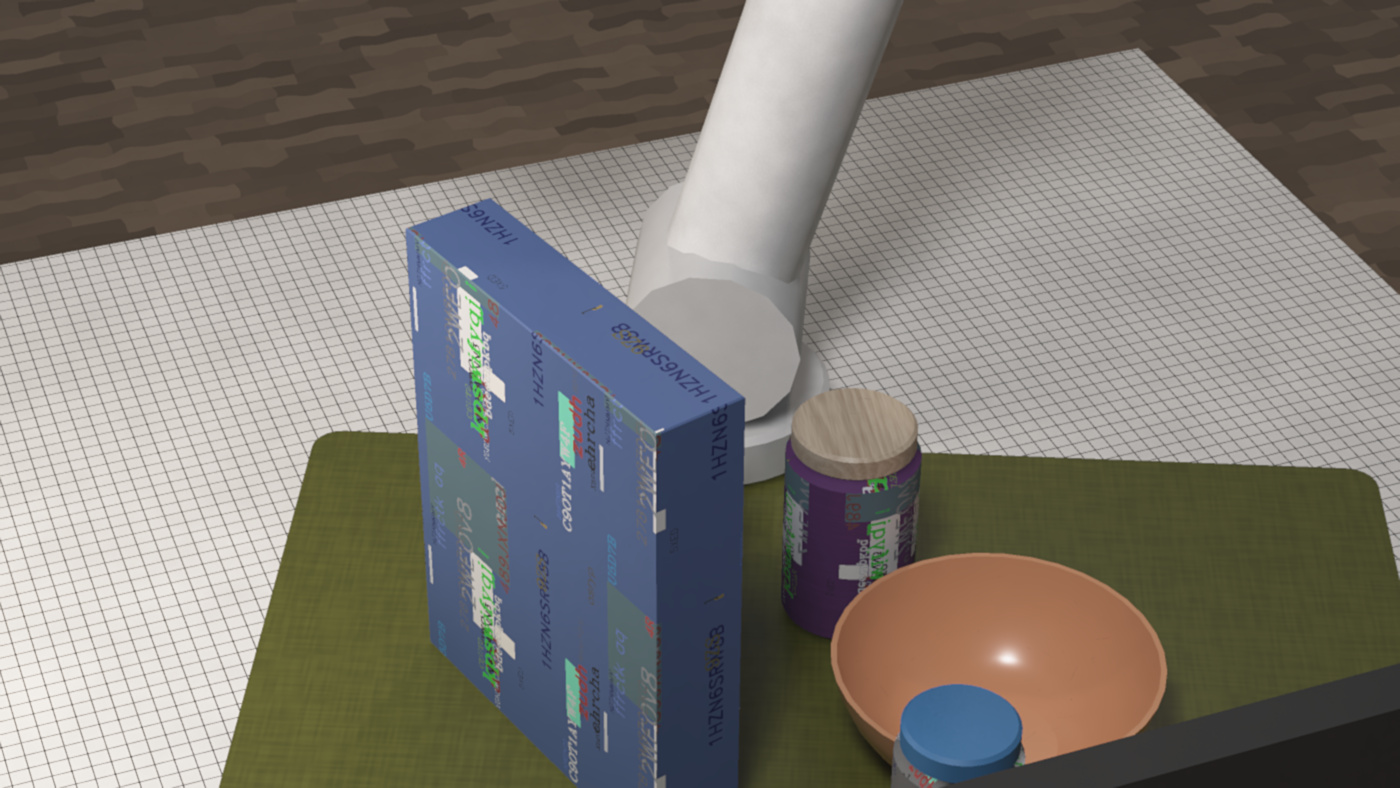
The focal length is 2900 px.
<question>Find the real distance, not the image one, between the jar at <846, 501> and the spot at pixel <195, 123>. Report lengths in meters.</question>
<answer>~2.39m</answer>
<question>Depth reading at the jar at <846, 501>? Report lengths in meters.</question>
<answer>~1.54m</answer>
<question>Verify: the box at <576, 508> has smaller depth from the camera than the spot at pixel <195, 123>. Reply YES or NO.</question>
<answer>YES</answer>
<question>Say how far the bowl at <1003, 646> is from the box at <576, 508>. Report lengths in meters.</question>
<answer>~0.30m</answer>
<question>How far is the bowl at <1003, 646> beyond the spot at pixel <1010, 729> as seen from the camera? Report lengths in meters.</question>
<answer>~0.21m</answer>
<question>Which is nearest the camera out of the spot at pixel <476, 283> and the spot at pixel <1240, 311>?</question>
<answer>The spot at pixel <476, 283></answer>
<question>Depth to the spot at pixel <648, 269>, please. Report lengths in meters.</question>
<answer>~1.68m</answer>
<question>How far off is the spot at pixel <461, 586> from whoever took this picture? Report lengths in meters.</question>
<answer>~1.54m</answer>
